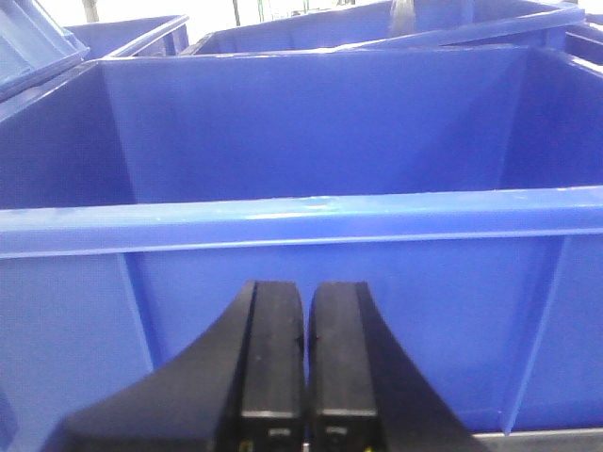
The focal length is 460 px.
What depth would a depth sensor at the camera report for the surface at (443, 253)? A rough figure will do.
Answer:
I'd say 0.21 meters.
What depth would a depth sensor at the camera report for the surface at (479, 412)? A rough figure will do.
Answer:
I'd say 0.27 meters.
What depth would a depth sensor at the camera report for the surface at (225, 380)? A rough figure will do.
Answer:
I'd say 0.07 meters.
What depth would a depth sensor at the camera report for the surface at (252, 176)? A rough figure will do.
Answer:
I'd say 0.54 meters.
What depth would a depth sensor at the camera report for the surface at (43, 211)? A rough figure will do.
Answer:
I'd say 0.20 meters.
What depth would a depth sensor at the camera report for the surface at (131, 24)? A rough figure will do.
Answer:
I'd say 0.91 meters.
Need depth of the surface at (532, 136) from the camera. A rough figure will do.
Answer:
About 0.47 meters from the camera.
Could you work out the distance between the surface at (479, 412) and the surface at (252, 176)? A rough figure will do.
Answer:
My estimate is 0.34 meters.
